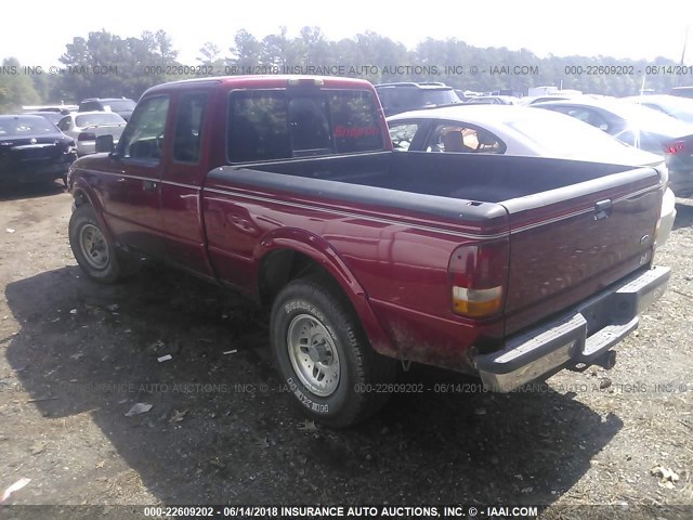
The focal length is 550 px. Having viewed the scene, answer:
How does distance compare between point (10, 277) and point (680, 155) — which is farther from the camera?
point (680, 155)

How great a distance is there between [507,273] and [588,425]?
1431 millimetres

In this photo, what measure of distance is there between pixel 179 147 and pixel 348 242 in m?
2.03

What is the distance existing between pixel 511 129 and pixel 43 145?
9176mm

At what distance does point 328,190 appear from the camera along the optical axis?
2943mm

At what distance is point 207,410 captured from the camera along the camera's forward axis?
3.48 meters

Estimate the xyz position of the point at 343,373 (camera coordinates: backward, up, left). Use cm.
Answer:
(-307, -64, 2)

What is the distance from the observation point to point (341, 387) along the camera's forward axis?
3.11m

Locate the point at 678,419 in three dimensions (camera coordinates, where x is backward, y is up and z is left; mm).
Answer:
(-3264, -954, -1983)

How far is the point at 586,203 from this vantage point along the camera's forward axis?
277 centimetres

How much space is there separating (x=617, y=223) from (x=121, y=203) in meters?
4.02

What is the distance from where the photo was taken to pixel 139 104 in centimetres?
479

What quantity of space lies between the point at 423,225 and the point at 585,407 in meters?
1.84

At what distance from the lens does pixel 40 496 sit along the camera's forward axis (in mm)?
2770

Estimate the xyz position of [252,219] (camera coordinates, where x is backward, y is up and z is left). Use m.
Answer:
(-3.44, 0.26, 0.59)

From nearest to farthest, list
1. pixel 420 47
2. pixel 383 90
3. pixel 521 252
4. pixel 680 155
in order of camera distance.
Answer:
pixel 521 252 < pixel 680 155 < pixel 383 90 < pixel 420 47

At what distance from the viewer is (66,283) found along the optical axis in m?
5.84

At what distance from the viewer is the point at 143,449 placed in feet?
10.2

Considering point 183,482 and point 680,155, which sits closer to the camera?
point 183,482

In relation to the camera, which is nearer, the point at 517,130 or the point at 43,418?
the point at 43,418

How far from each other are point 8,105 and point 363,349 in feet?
122

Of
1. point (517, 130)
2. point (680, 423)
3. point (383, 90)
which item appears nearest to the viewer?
point (680, 423)

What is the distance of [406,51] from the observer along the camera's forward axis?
175ft
